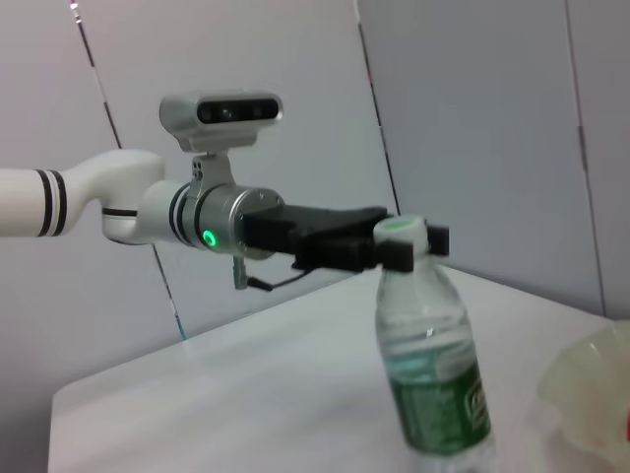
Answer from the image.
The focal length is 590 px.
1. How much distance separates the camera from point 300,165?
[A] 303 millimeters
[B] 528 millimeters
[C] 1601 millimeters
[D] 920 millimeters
[D]
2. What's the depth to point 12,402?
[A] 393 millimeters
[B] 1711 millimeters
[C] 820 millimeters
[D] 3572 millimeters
[C]
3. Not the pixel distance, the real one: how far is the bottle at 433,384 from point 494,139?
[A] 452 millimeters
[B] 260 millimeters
[A]
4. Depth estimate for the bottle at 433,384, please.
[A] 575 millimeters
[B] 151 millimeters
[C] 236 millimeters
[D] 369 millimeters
[D]
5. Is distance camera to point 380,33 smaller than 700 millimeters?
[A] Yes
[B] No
[B]
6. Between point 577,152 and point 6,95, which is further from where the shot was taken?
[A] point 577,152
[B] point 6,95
[B]
